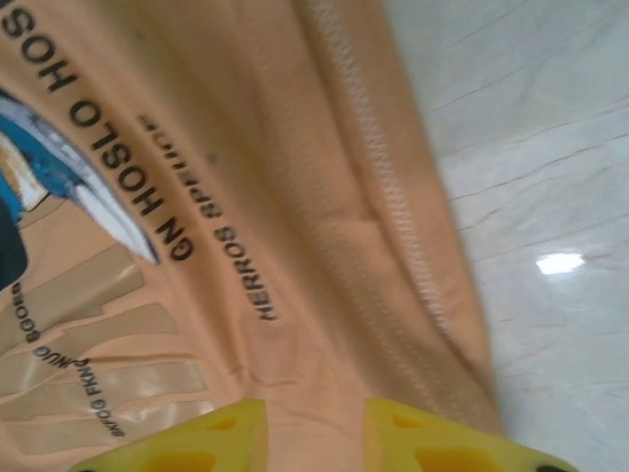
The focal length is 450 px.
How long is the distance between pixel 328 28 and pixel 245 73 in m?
0.026

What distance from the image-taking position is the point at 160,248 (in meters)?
0.142

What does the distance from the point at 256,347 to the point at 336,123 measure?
8.5 centimetres

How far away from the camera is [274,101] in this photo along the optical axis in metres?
0.128

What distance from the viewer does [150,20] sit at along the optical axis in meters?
0.123

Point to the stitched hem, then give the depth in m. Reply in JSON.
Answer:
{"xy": [403, 205], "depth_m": 0.135}

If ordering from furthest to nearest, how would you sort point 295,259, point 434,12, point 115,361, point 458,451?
1. point 115,361
2. point 295,259
3. point 434,12
4. point 458,451

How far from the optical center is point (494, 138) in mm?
125

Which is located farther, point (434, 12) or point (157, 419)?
point (157, 419)

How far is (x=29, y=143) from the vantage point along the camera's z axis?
137mm

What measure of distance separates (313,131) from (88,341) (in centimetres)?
12.1

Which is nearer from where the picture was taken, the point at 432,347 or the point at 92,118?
the point at 92,118

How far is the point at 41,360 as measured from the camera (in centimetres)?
17.9

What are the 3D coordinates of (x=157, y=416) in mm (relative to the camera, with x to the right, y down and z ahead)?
(-66, 76, 184)

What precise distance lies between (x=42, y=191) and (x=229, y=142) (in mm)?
68

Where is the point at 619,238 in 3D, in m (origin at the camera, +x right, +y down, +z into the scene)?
(0.088, 0.001, 0.131)

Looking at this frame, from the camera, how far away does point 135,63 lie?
123 millimetres

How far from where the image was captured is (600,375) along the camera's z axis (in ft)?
0.489
